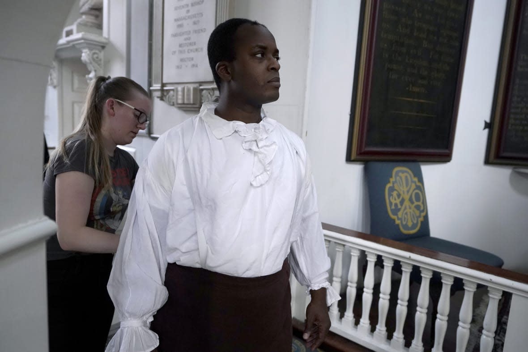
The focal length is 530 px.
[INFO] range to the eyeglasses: 1.7m.
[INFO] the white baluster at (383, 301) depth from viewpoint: 2.0m.
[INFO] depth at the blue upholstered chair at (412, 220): 2.5m.
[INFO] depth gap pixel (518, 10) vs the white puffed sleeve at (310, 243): 1.5m.
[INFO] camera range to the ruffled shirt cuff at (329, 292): 1.5m.
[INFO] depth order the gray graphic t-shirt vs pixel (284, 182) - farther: The gray graphic t-shirt.
